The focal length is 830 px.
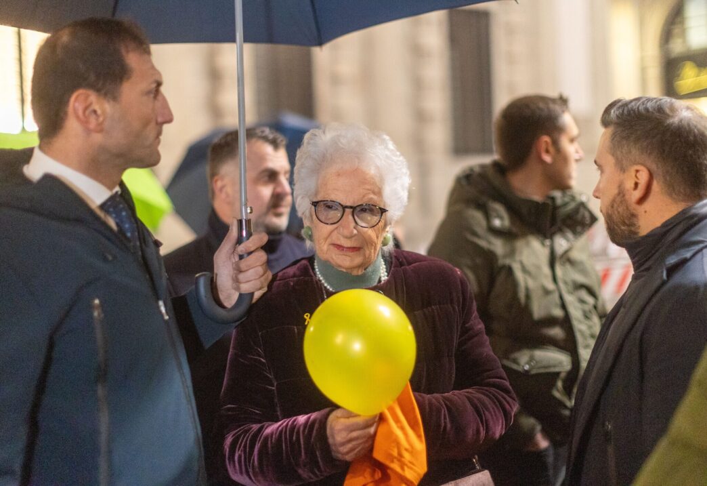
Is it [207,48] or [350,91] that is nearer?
[207,48]

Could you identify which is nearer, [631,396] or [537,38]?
[631,396]

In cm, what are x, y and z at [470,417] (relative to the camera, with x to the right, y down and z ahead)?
(33, 50, 235)

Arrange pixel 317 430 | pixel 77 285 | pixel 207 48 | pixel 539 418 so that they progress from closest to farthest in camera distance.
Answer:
pixel 77 285 → pixel 317 430 → pixel 539 418 → pixel 207 48

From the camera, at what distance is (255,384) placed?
237cm

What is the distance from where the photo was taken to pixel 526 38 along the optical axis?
14.5 meters

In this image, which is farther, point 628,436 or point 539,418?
point 539,418

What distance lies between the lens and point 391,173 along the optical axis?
8.14 feet

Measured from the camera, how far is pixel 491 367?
8.33 ft

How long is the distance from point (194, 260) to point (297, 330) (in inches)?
49.6

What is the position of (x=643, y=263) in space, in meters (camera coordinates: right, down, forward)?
(0.85, 0.06, 2.45)

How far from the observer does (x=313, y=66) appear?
39.6ft

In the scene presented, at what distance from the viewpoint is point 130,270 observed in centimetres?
195

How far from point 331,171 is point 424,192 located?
10.7 m

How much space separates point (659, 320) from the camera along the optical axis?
2201 mm

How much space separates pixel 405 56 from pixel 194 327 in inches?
433

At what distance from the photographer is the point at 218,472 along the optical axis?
2.62 metres

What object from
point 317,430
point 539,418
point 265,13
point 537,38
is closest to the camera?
point 317,430

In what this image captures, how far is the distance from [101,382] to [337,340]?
1.76 feet

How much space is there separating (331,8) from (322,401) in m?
1.33

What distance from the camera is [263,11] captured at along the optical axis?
110 inches

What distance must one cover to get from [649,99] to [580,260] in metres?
1.39

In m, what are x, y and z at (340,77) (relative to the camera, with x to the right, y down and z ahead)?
(-0.18, -2.42, 12.18)
